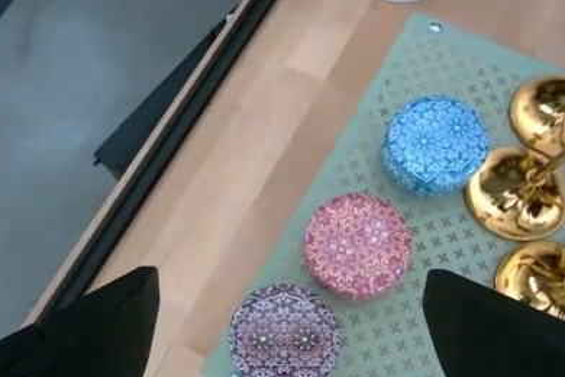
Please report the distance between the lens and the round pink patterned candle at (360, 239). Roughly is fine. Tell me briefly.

The z-distance from the camera to the round pink patterned candle at (360, 239) is 28 cm.

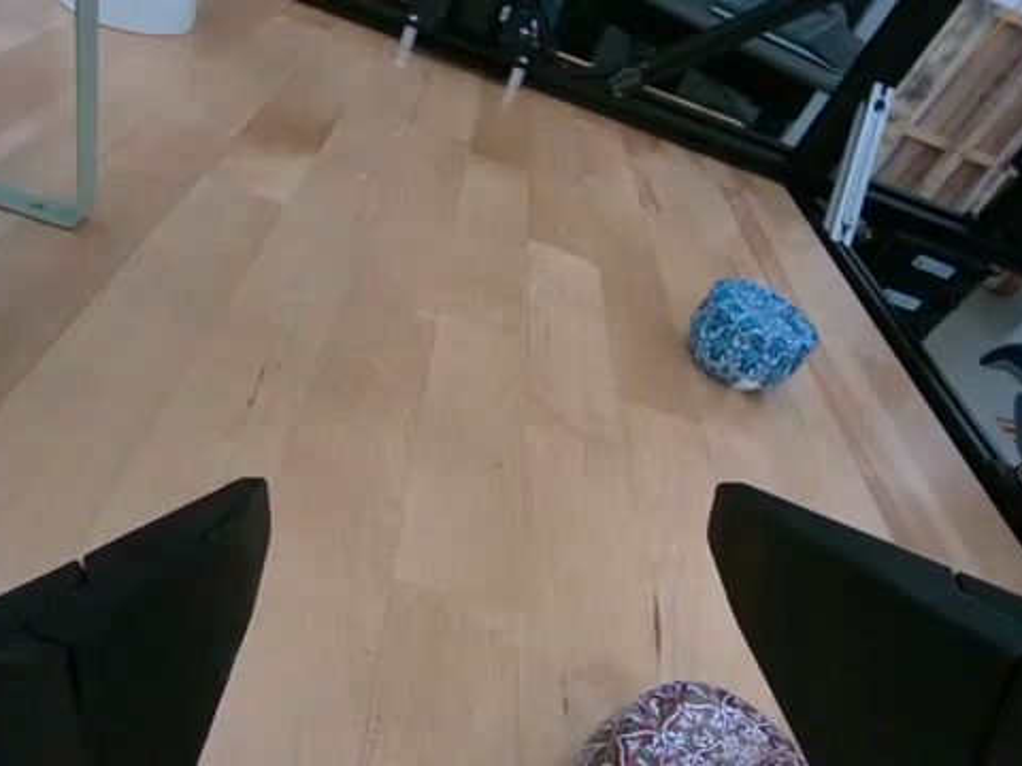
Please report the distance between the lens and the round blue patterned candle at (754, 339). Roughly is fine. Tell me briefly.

The z-distance from the camera to the round blue patterned candle at (754, 339) is 36 cm.

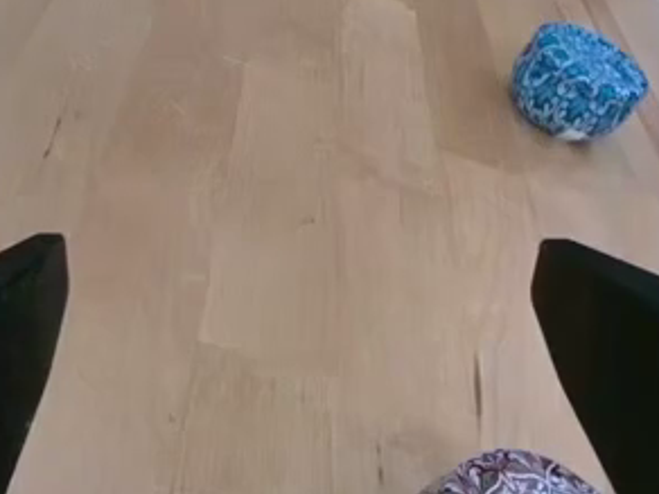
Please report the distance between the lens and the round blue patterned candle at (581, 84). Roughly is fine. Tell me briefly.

The z-distance from the camera to the round blue patterned candle at (581, 84) is 36 cm.

